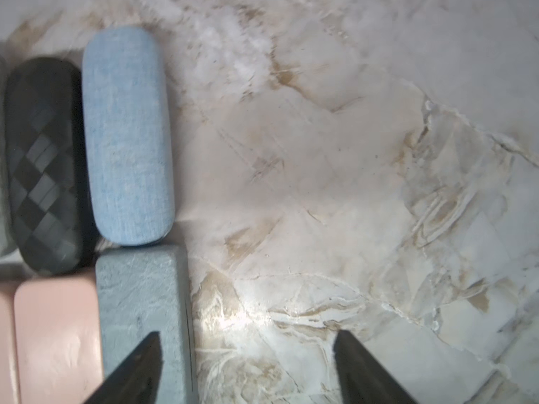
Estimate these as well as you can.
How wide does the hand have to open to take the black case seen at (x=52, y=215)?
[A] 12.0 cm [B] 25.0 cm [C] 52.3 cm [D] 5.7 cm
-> D
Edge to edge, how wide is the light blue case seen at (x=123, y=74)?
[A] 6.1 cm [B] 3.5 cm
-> A
